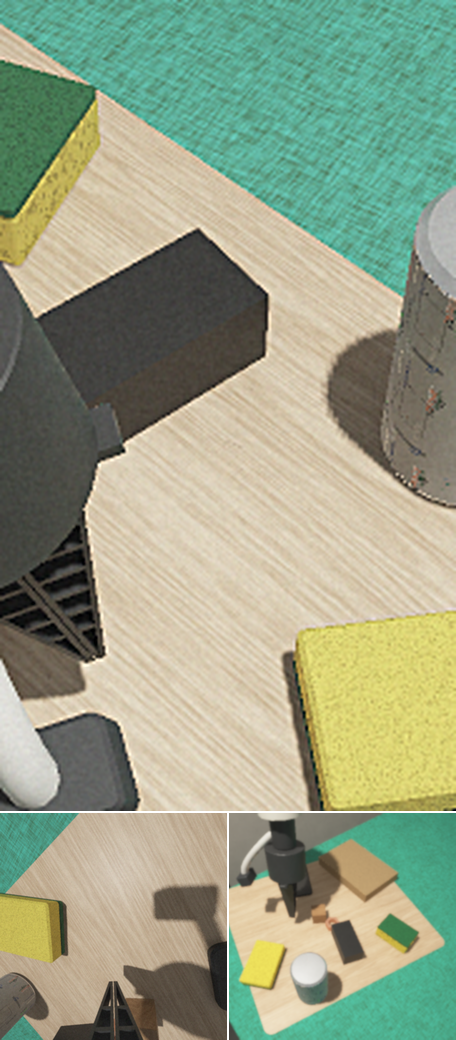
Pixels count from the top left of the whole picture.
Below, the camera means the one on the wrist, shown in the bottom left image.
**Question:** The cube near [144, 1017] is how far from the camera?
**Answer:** about 0.126 m

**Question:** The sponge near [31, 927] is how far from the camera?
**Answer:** about 0.124 m

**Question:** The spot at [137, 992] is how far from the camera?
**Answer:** about 0.148 m

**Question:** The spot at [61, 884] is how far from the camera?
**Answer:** about 0.129 m

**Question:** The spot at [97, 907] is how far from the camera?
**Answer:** about 0.128 m

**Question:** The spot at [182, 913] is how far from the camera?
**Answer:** about 0.111 m

